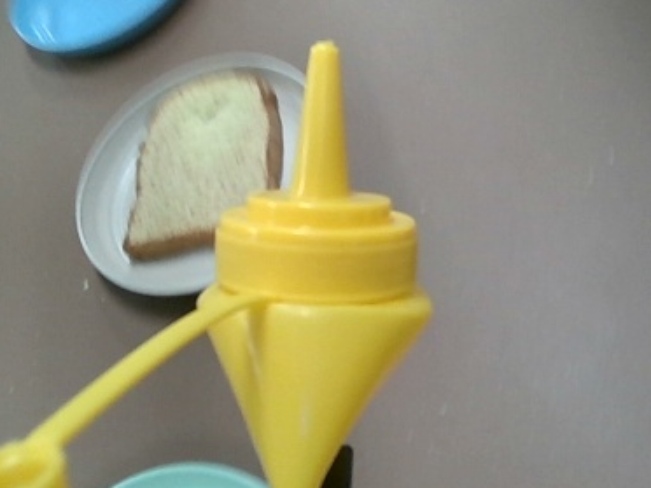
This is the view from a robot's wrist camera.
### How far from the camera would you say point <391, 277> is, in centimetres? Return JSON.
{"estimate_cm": 12.1}

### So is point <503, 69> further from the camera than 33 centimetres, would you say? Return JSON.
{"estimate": true}

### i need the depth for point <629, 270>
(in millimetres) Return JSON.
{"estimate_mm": 379}

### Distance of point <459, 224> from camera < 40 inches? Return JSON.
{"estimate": true}

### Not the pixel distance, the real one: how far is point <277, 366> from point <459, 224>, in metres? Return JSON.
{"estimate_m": 0.329}

